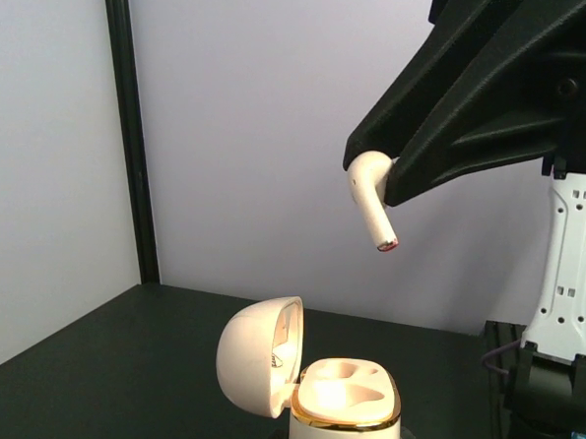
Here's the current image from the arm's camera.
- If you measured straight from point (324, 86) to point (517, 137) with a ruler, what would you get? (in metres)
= 0.632
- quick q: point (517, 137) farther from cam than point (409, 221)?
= nope
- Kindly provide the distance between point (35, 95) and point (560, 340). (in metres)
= 0.803
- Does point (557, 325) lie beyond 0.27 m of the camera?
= yep
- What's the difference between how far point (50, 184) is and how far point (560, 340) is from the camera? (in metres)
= 0.363
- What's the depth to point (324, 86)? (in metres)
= 0.728
